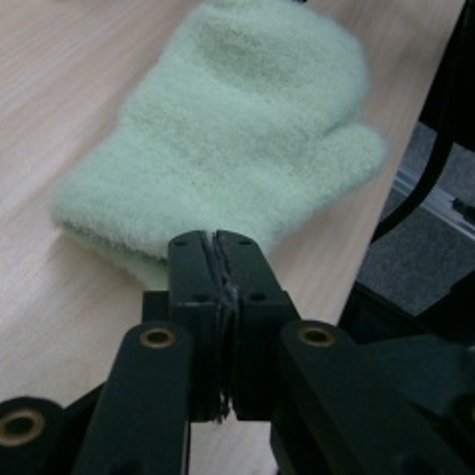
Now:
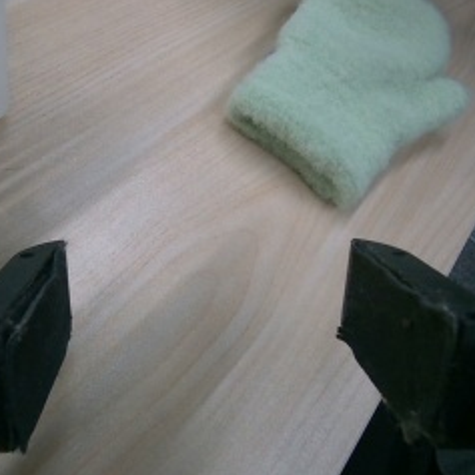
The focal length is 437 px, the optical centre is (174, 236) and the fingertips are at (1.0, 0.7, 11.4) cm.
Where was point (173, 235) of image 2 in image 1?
out of view
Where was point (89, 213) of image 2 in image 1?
out of view
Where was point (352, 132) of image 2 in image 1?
[211, 227]
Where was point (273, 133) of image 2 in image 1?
[97, 231]
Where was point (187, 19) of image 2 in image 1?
[0, 77]
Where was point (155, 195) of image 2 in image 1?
out of view
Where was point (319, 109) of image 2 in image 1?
[164, 198]
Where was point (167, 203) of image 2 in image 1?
out of view
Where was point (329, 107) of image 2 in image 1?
[178, 196]
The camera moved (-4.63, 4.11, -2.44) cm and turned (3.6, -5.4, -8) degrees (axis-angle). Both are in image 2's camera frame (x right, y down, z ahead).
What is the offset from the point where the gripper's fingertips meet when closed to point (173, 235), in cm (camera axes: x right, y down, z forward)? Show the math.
Match in image 1: out of view, so can't triangulate
Depth by eye ≈ 13.9 cm
Right of the camera = (x - centre x) · depth / focal length = (173 - 174) · 13.9 / 437 = 0.0 cm
Down from the camera = (y - centre y) · depth / focal length = (235 - 236) · 13.9 / 437 = 0.0 cm
Offset = (right, down, depth) - fingertips = (0.0, 0.0, 13.9) - (1.0, 0.7, 11.4) = (-1.0, -0.7, 2.5) cm
Between the fingers? no
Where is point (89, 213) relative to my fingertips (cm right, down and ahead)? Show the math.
Match in image 1: out of view, so can't triangulate
Depth by eye ≈ 13.5 cm
Right of the camera = (x - centre x) · depth / focal length = (89 - 174) · 13.5 / 437 = -2.6 cm
Down from the camera = (y - centre y) · depth / focal length = (213 - 236) · 13.5 / 437 = -0.7 cm
Offset = (right, down, depth) - fingertips = (-2.6, -0.7, 13.5) - (1.0, 0.7, 11.4) = (-3.6, -1.4, 2.1) cm
Between the fingers? no
